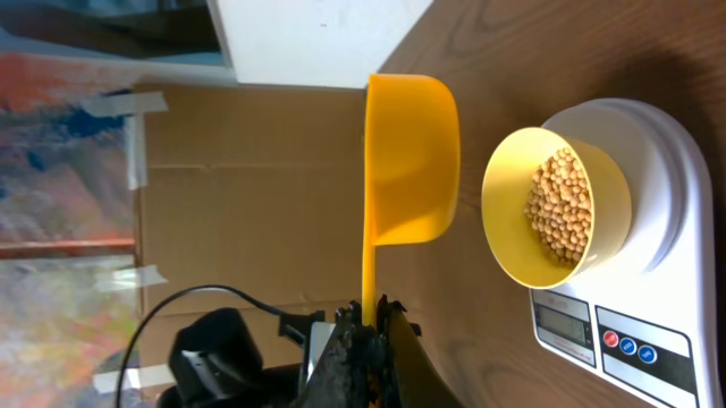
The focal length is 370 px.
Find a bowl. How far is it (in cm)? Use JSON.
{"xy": [533, 143], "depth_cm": 28.4}
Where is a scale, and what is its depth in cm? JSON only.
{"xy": [624, 321], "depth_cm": 26.5}
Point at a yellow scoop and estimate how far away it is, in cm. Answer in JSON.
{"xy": [412, 118], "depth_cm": 10.7}
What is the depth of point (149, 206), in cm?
92.6
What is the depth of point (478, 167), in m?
0.486
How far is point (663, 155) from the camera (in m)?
0.224
